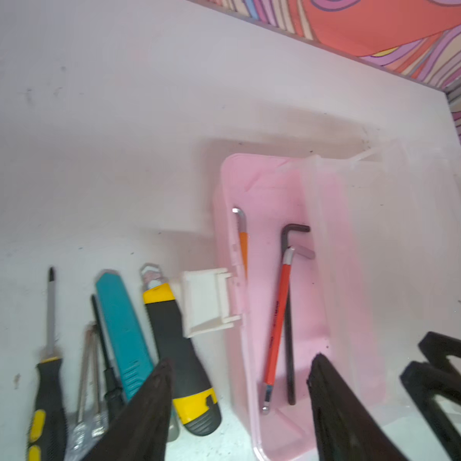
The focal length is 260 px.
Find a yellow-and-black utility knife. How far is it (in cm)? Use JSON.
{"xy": [195, 397], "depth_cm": 24.8}
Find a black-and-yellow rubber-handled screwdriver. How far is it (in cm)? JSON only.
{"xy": [47, 436], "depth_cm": 20.1}
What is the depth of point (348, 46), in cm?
53.5
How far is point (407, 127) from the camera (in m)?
0.532
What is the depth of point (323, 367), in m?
0.086
